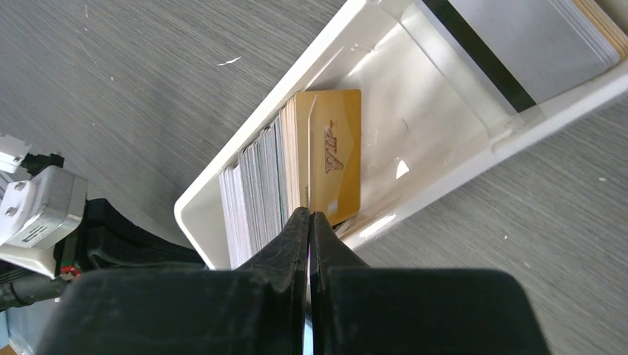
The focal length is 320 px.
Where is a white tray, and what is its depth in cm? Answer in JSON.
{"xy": [441, 132], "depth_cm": 19.7}
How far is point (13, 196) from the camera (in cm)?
19.4
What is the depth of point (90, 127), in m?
0.37
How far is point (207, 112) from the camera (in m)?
0.28
